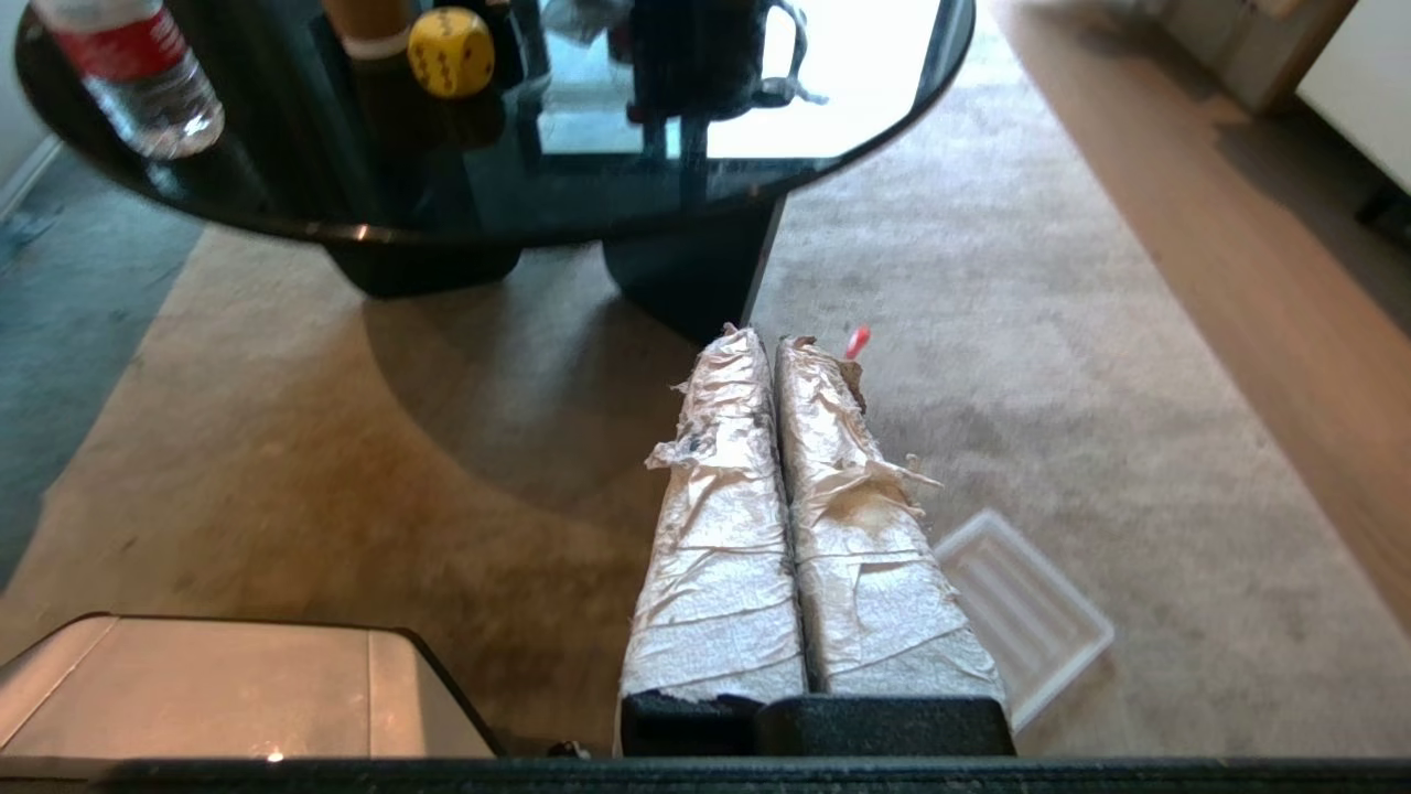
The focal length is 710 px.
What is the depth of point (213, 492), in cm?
84.4
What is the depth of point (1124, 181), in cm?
122.9
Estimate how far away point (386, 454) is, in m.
0.880
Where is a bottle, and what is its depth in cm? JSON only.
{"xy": [119, 40], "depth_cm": 45.9}
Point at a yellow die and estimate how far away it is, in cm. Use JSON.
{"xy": [453, 45], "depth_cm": 55.2}
